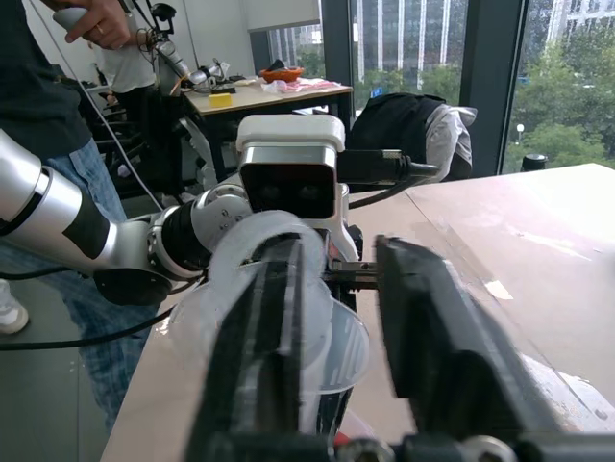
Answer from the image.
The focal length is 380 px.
- est. distance the person @ (48,144) to pixel (282,146) (centimetres): 68.8
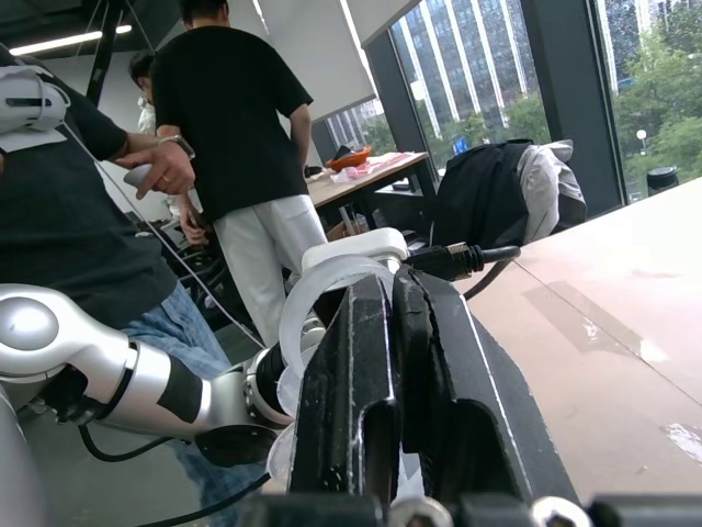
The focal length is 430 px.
- est. distance pixel (203,20) to pixel (99,406) (centimetres): 126.9
